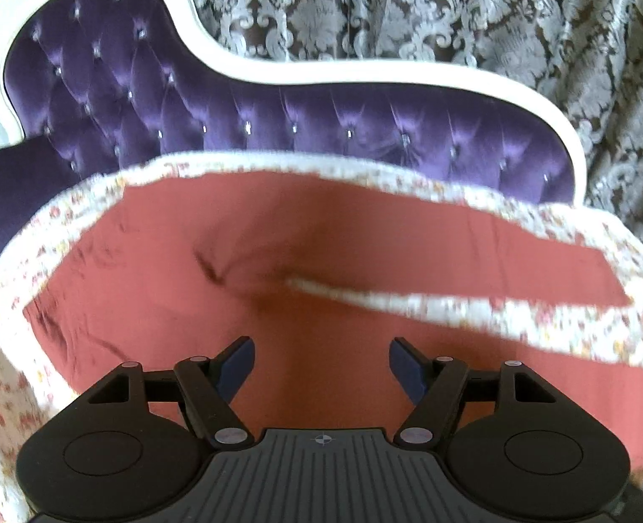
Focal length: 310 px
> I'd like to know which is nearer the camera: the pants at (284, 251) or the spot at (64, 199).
pants at (284, 251)
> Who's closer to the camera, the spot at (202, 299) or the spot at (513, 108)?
spot at (202, 299)
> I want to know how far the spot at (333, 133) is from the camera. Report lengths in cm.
52.6
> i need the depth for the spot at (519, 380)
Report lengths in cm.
7.9
